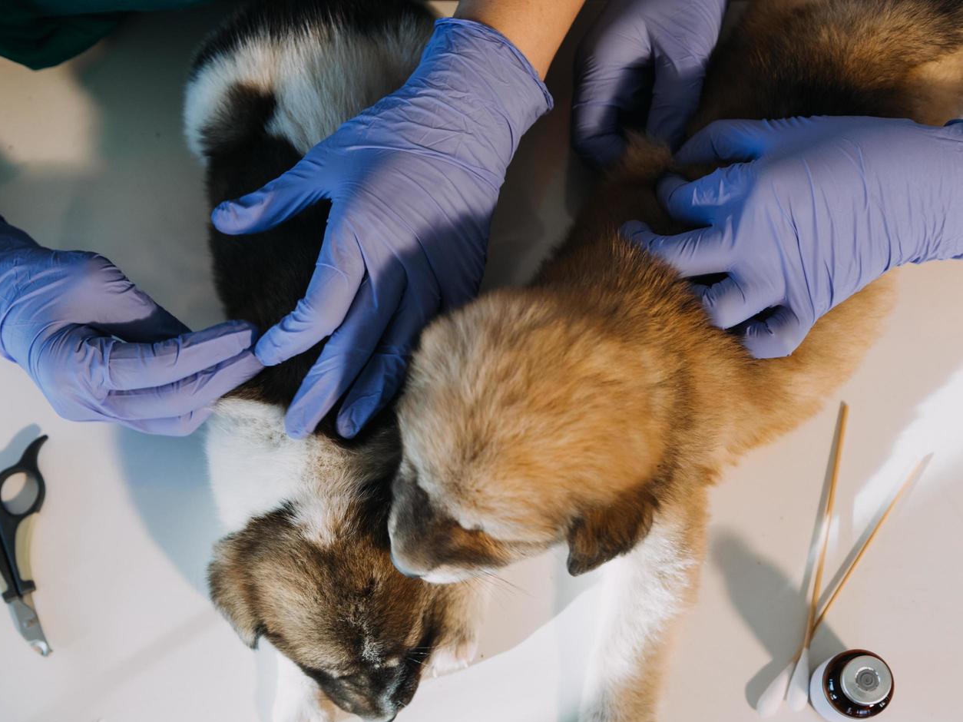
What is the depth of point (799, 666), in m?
0.61
